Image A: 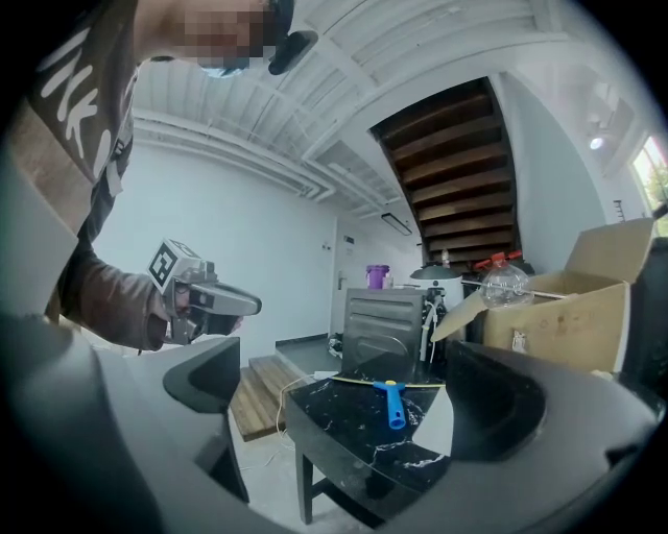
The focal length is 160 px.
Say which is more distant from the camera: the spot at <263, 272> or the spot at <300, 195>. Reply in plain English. The spot at <300, 195> is the more distant one.
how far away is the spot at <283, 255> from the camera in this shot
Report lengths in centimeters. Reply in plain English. Looks like 209 cm.
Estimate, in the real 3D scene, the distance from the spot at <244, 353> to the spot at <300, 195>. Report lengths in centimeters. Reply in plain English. 233 cm
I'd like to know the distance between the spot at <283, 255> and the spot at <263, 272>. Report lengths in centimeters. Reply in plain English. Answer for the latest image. Estimated: 36 cm.
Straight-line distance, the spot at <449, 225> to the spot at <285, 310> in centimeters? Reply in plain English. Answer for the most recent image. approx 250 cm
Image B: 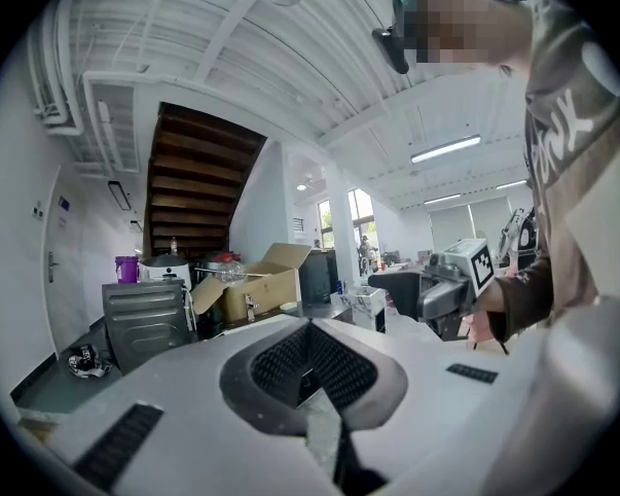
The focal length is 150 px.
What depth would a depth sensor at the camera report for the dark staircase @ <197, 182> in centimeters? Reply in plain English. Its depth is about 170 cm.
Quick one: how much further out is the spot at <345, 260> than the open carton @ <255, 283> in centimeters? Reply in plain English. That's about 108 cm.
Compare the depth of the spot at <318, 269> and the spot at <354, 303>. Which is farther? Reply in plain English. The spot at <318, 269> is further.
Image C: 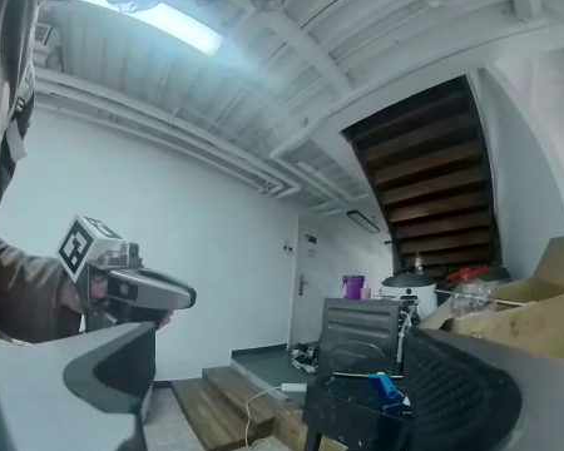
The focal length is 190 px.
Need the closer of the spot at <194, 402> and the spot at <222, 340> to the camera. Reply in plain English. The spot at <194, 402> sits closer.
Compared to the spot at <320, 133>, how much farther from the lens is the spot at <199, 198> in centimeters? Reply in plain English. The spot at <199, 198> is farther by 27 cm.
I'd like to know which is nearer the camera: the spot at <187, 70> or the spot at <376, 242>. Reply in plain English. That would be the spot at <187, 70>.
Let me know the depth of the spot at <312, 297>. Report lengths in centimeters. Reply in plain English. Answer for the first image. The camera is 237 cm from the spot at <312, 297>.
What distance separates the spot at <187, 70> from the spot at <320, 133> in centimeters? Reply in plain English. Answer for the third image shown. Somewhere around 140 cm.
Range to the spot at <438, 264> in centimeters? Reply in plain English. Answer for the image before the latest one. It's about 22 cm away.
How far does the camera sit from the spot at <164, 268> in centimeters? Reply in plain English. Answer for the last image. Depth: 165 cm.
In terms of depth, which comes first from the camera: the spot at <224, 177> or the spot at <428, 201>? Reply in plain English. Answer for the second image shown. The spot at <224, 177> is nearer the lens.
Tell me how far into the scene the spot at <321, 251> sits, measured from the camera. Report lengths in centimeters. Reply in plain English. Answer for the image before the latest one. That's 205 cm.
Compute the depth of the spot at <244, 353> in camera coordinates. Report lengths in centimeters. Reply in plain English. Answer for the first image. Roughly 162 cm.
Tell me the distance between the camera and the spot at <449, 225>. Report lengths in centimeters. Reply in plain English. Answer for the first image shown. The spot at <449, 225> sits about 181 cm away.
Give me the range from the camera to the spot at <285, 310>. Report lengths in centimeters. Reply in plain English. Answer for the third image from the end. The spot at <285, 310> sits about 206 cm away.
